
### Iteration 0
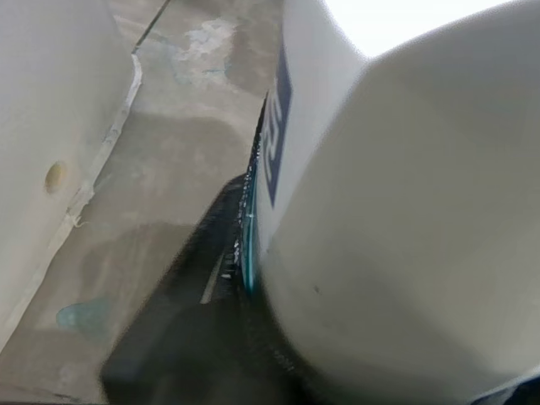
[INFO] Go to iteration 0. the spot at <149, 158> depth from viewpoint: 29.3 centimetres

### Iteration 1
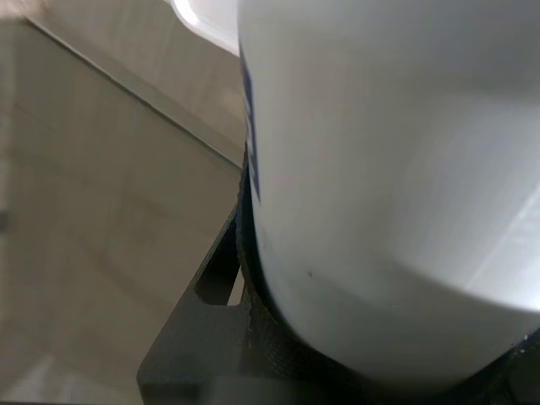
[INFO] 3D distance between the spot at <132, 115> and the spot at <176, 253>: 23.2 centimetres
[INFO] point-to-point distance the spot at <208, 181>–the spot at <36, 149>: 29.3 centimetres
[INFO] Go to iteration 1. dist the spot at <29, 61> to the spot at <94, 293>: 41.9 centimetres
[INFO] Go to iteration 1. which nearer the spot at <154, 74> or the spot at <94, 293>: The spot at <154, 74>
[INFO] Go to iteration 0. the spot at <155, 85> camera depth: 32.5 centimetres
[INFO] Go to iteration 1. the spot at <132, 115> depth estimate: 60.2 centimetres
